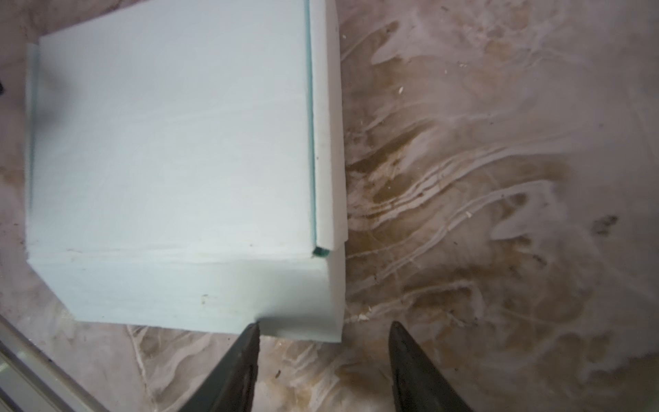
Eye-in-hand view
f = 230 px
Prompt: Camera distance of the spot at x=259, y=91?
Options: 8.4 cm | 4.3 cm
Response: 8.4 cm

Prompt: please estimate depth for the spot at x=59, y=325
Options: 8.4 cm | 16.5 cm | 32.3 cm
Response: 16.5 cm

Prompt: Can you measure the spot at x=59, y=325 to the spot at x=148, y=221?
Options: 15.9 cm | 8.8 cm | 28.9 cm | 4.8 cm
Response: 15.9 cm

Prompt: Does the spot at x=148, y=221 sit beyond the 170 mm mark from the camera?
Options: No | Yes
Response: No

